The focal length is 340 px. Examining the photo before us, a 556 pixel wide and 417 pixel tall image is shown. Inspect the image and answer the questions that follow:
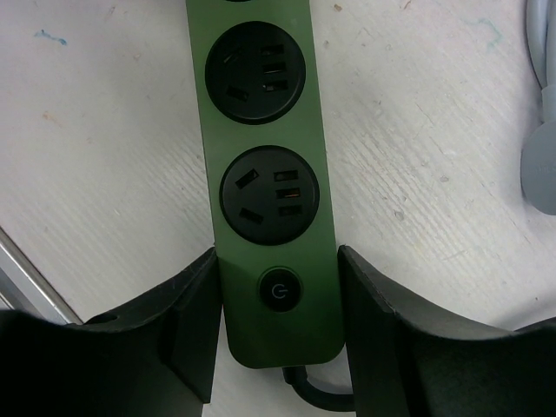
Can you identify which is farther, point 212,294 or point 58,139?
point 58,139

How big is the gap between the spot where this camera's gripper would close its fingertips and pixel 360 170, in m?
0.051

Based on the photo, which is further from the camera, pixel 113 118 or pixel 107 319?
pixel 113 118

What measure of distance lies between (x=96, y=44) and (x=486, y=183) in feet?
0.611

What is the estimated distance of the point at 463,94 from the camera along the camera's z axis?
0.476ft

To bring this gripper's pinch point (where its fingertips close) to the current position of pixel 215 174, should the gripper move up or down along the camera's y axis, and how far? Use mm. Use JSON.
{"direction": "up", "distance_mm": 33}

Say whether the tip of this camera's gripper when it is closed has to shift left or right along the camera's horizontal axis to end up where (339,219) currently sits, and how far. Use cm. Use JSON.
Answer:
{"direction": "right", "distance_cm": 2.6}

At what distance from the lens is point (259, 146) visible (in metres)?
0.125

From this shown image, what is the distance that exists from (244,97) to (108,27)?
0.087 meters

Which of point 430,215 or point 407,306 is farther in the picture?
point 430,215

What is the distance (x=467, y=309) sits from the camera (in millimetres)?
151

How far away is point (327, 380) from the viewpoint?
6.19 inches

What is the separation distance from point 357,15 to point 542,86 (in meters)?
0.083

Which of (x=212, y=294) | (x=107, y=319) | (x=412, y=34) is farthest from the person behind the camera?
(x=412, y=34)

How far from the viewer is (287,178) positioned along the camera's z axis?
0.124 m

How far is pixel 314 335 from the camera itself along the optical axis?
0.426 feet

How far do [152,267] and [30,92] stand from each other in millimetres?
101

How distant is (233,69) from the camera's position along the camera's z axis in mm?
121

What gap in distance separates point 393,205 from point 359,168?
22 millimetres

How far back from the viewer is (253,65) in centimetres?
12.0

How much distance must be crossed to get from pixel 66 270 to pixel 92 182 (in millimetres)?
45

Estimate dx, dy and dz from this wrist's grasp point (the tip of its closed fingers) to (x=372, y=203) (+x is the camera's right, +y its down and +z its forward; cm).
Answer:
(4.0, -2.2, 0.2)

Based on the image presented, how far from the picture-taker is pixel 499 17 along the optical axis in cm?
14.2

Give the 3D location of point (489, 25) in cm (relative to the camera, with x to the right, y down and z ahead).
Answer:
(8.6, -8.0, 14.3)

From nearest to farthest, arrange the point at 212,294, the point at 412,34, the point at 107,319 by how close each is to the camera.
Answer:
the point at 107,319 < the point at 212,294 < the point at 412,34

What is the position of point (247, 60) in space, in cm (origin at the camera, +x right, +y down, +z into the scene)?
(-1.3, -5.4, 12.0)

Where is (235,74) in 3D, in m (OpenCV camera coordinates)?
(-0.017, -0.049, 0.121)
